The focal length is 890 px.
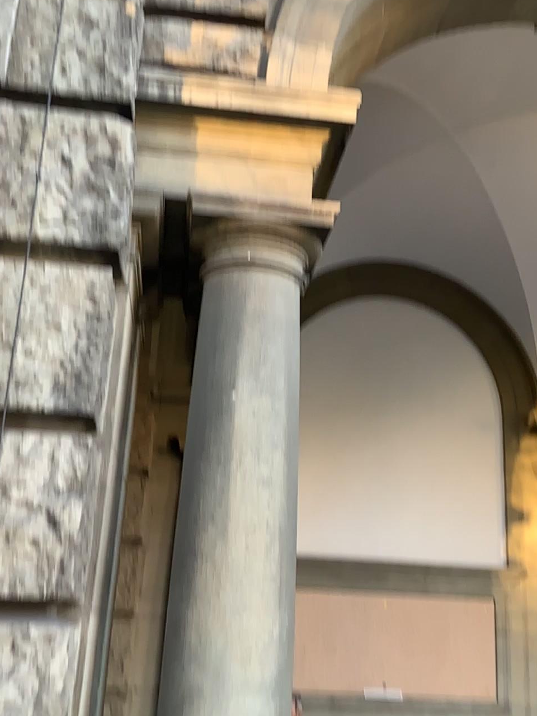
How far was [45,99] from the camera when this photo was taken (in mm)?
2764

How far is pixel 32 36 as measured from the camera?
2855mm

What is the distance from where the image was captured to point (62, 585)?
2.42 meters

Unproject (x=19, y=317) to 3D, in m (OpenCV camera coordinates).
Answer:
(-0.71, -0.12, 2.58)

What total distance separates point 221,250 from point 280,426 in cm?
63

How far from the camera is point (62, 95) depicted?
280 centimetres

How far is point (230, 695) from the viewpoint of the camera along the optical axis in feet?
8.55

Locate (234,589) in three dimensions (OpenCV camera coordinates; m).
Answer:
(-0.10, 0.69, 2.69)

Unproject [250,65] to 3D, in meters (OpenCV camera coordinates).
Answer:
(-0.06, -1.02, 3.12)

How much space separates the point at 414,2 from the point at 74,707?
3.36 metres

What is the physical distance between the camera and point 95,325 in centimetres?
271

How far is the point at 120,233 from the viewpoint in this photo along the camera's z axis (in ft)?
9.05

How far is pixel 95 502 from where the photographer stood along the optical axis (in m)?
2.57

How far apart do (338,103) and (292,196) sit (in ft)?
1.17

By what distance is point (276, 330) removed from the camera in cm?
294

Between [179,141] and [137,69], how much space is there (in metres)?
0.28
